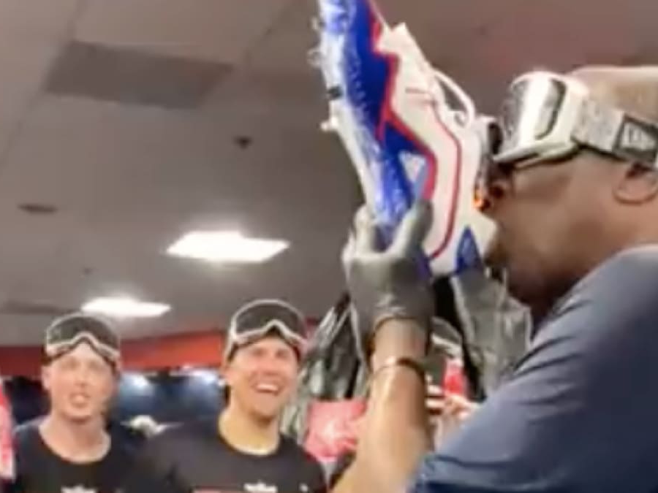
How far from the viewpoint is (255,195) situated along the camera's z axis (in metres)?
7.32

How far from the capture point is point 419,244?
164cm

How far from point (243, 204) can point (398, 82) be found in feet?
18.8

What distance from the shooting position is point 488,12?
4876 mm

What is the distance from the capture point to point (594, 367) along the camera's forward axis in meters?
1.14

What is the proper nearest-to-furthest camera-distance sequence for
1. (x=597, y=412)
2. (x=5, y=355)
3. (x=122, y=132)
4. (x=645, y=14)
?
(x=597, y=412), (x=645, y=14), (x=122, y=132), (x=5, y=355)

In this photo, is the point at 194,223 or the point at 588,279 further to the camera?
the point at 194,223

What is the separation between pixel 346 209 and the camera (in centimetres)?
749

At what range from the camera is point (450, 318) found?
1.85 metres

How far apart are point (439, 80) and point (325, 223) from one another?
6.04 metres

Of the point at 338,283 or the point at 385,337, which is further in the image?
the point at 338,283

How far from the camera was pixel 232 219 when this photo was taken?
7.77 metres

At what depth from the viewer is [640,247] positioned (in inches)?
48.6

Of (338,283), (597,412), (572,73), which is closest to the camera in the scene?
(597,412)

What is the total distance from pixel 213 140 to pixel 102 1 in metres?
1.56

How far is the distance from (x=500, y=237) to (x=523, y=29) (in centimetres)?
372

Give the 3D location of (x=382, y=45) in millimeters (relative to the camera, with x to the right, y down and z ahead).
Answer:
(56, -212, 1779)

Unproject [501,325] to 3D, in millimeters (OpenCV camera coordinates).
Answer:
(199, 91, 1936)

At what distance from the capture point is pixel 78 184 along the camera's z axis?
716 centimetres

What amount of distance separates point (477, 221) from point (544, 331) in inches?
15.5

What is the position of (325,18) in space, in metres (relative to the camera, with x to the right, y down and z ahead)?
(0.00, -0.25, 1.85)

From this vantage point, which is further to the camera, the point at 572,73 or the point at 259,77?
the point at 259,77

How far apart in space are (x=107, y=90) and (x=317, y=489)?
2.42 m
